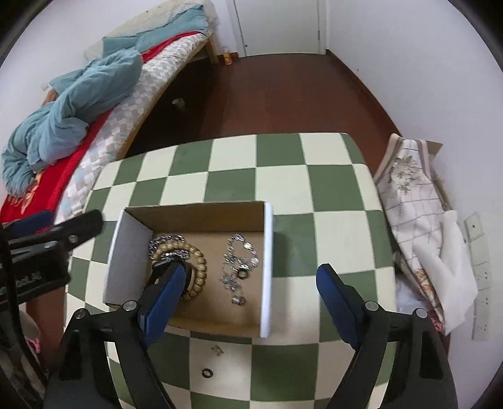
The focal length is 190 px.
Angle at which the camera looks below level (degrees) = 60
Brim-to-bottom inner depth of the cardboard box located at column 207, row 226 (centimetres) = 7.1
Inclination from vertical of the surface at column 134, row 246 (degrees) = 1
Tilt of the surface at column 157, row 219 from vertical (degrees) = 5
